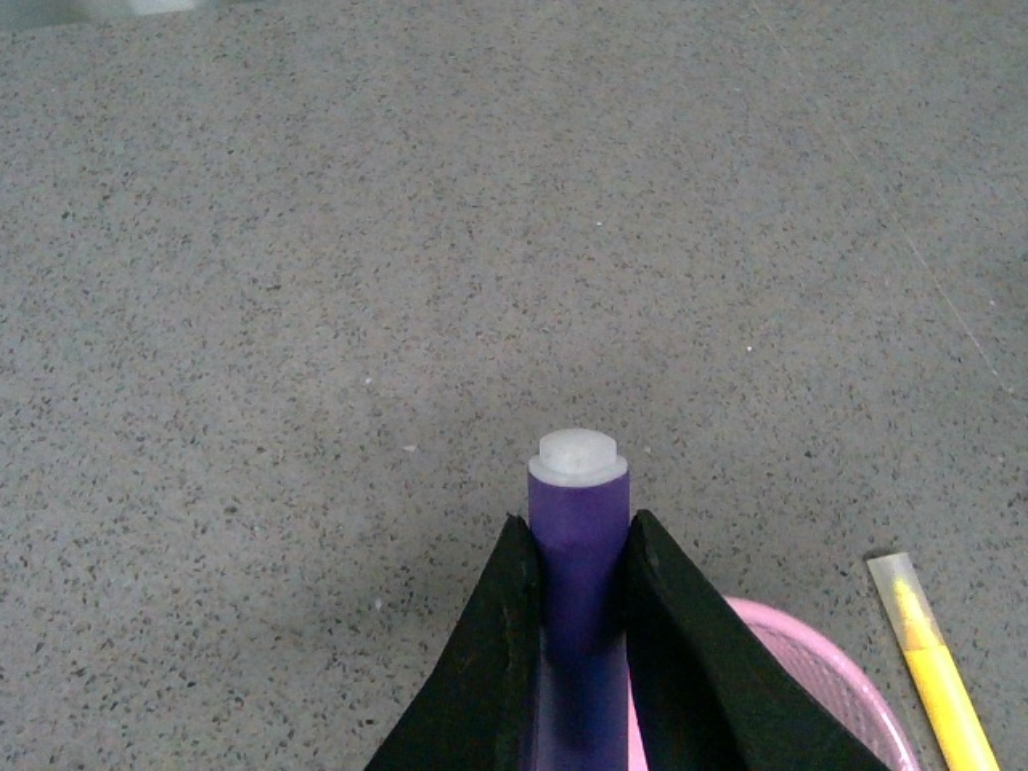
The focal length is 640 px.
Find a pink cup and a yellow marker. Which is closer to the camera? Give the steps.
Pink cup: at (800, 649), depth ≈ 21.5 cm
Yellow marker: at (934, 667), depth ≈ 23.7 cm
Comparison: 21.5 < 23.7
Answer: pink cup
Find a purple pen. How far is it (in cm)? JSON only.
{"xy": [580, 514], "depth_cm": 8.8}
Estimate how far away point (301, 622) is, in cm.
23.8
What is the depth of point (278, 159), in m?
0.33
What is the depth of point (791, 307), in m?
0.32
